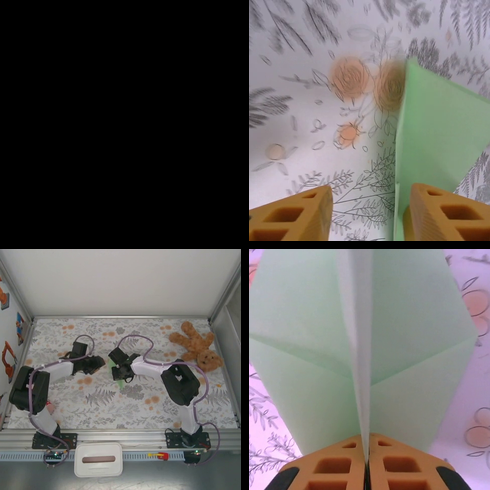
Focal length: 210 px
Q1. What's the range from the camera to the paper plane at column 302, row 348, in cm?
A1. about 9.6 cm

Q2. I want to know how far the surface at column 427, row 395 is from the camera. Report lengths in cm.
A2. about 9.6 cm

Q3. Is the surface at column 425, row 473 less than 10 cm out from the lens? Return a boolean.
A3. true

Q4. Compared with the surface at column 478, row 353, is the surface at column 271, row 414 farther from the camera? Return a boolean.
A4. true

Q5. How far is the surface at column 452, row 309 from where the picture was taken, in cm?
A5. about 9.1 cm

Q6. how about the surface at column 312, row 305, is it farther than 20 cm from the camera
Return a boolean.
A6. false

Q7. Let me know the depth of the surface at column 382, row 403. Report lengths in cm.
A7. about 9.5 cm

